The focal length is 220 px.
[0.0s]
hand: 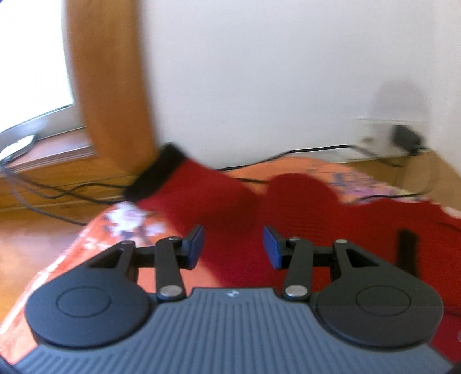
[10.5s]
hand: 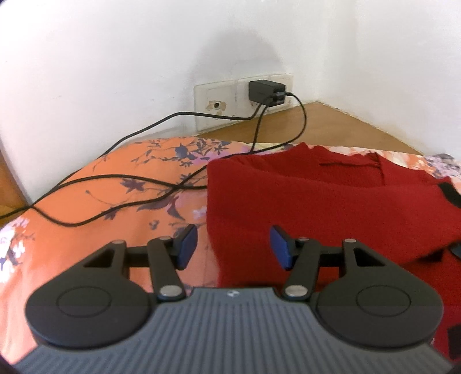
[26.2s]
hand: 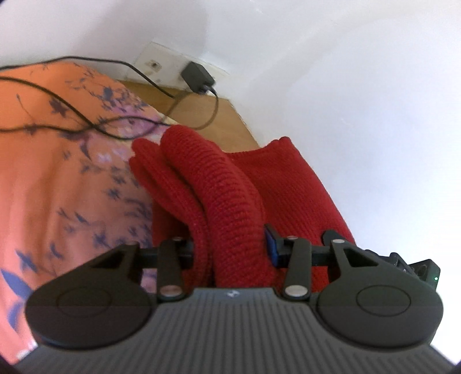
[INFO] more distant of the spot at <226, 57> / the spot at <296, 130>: the spot at <296, 130>
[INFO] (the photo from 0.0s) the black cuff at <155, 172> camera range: 290 millimetres
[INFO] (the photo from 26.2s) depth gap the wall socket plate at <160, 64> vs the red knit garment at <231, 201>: 241 millimetres
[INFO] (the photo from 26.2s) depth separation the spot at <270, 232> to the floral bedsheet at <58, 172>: 55 millimetres
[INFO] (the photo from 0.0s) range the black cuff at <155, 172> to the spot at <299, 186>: 196 millimetres
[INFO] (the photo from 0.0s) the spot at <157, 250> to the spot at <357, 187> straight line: 319 millimetres
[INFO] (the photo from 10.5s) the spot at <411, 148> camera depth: 421 millimetres
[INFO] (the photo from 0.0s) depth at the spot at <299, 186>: 202 millimetres
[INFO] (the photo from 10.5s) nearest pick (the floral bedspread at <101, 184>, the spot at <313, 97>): the floral bedspread at <101, 184>
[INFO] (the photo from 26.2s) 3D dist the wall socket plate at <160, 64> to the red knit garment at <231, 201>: 371 millimetres
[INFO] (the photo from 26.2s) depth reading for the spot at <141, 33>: 264 millimetres
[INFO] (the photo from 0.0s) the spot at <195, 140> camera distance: 306 millimetres
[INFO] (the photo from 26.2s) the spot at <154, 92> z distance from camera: 397 millimetres
